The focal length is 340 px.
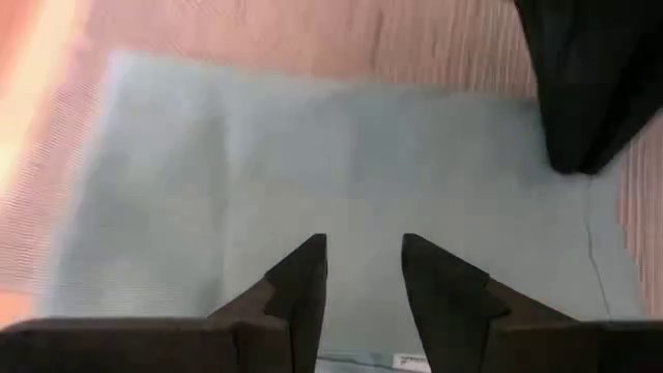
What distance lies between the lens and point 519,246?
16.0 cm

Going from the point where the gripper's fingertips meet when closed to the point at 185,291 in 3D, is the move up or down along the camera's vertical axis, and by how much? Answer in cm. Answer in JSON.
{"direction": "down", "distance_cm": 2.4}

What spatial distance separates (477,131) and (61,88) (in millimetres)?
199

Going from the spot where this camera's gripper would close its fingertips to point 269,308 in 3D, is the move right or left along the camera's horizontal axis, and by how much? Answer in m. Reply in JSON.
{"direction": "left", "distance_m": 0.022}

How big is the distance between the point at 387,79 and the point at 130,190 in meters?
0.132

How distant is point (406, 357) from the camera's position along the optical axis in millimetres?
146

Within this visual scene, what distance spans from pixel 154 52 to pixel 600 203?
0.234m

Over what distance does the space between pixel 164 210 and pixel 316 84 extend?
0.092 metres

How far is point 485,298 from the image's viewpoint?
64mm

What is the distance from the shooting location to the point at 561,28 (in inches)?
4.97

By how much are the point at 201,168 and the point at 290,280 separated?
0.326ft

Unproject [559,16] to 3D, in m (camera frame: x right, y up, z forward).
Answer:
(0.086, 0.066, 0.126)

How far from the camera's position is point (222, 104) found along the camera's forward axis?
0.521 ft

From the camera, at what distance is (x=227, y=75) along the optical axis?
162 mm

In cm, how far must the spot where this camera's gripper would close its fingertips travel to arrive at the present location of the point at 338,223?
4.5

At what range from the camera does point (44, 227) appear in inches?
5.59

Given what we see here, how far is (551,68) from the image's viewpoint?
134 mm

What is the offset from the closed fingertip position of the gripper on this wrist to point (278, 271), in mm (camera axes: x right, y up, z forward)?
(-23, 0, -33)

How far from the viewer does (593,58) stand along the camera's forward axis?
11.8 cm

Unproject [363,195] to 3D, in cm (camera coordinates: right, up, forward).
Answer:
(1.3, -0.2, 15.7)

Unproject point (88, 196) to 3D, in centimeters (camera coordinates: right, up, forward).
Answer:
(-10.8, -0.3, 14.6)

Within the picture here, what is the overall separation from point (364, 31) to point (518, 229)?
12.6 cm
